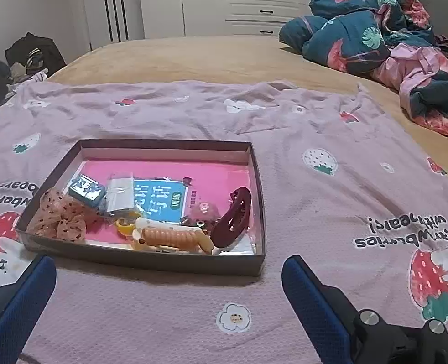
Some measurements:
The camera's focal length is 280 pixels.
So how far away from us is the shallow grey box @ (144, 255) in this picture? [cm]
=> 27.5
The sheer dotted scrunchie @ (61, 219): less than 40 centimetres from camera? (Y/N)
=> Y
Give me the depth of the crumpled teal floral quilt @ (377, 26). [cm]
=> 90.1
Pixel (217, 84) vs pixel (403, 248): how much deeper into the scene is the first? [cm]
=> 43.7
Given the small blue case @ (86, 188) and pixel (243, 317), return the one closer to the camera.
=> pixel (243, 317)
What's the z-distance of pixel (342, 238) from the camera? [cm]
=> 33.5
